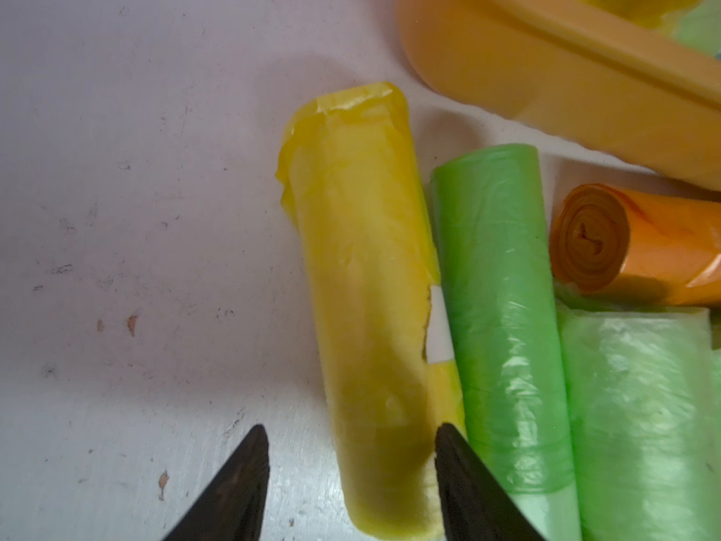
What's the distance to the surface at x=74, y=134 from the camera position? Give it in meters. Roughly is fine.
Approximately 0.13 meters.
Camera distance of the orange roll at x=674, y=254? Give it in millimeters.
That's 123 millimeters.
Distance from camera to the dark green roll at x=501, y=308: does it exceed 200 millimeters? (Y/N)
N
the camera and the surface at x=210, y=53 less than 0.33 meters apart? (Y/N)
Y
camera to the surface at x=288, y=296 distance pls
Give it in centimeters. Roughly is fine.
Its depth is about 14 centimeters.
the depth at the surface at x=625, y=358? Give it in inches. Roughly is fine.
I'd estimate 4 inches.
